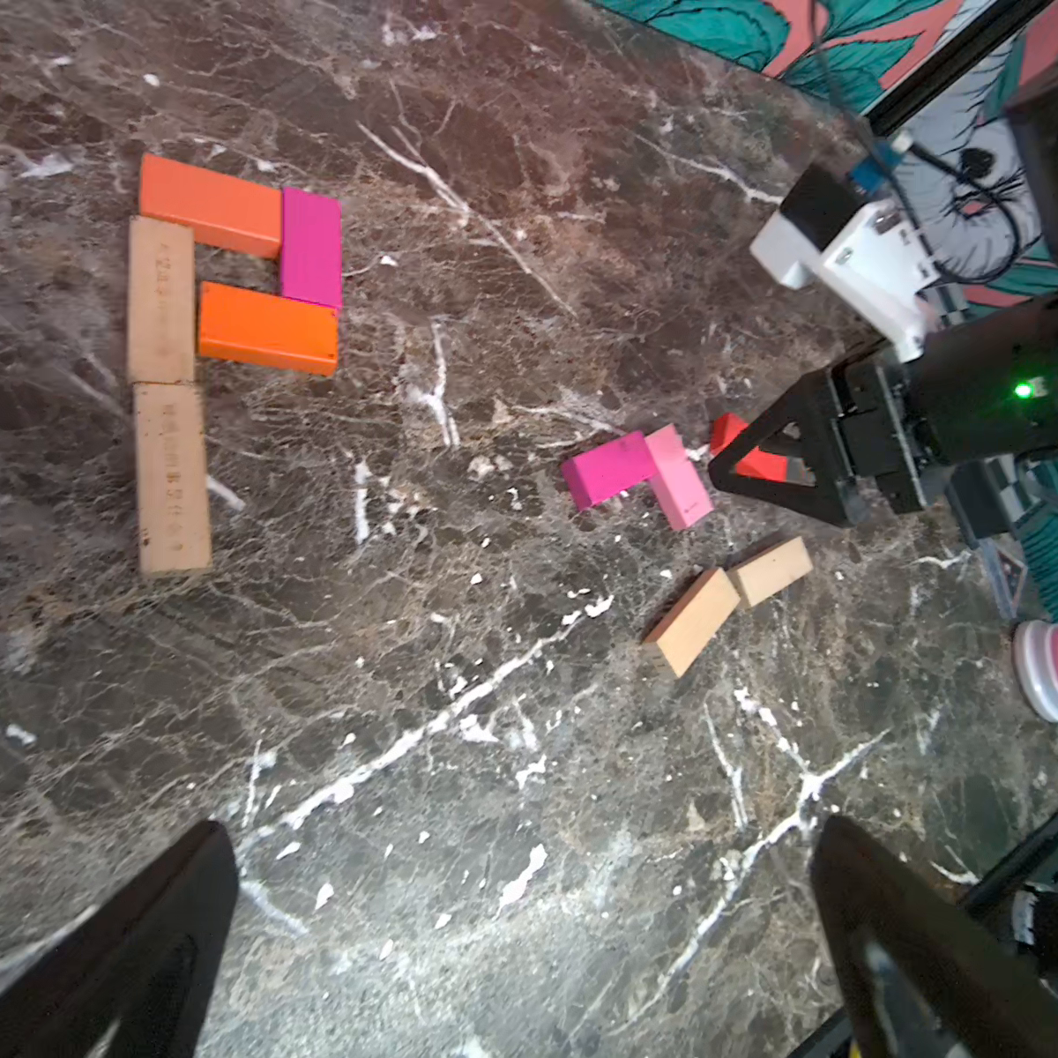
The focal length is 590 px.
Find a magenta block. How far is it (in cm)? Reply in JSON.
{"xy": [314, 248], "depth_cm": 30.0}
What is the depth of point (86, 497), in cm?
23.9
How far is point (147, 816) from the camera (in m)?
0.22
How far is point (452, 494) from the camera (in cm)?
31.9
